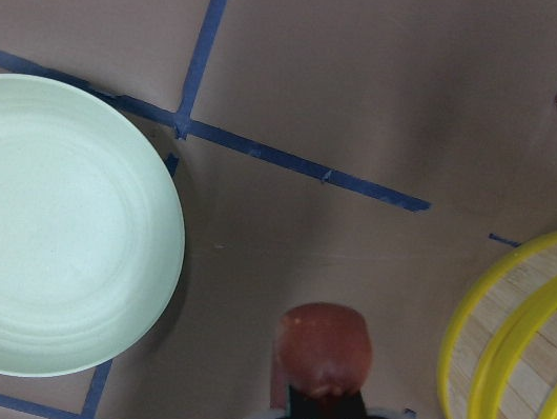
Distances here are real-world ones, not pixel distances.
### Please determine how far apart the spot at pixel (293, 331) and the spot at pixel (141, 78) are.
~23.2 cm

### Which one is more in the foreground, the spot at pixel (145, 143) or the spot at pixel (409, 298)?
The spot at pixel (145, 143)

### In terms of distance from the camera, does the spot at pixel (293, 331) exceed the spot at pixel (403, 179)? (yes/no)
No

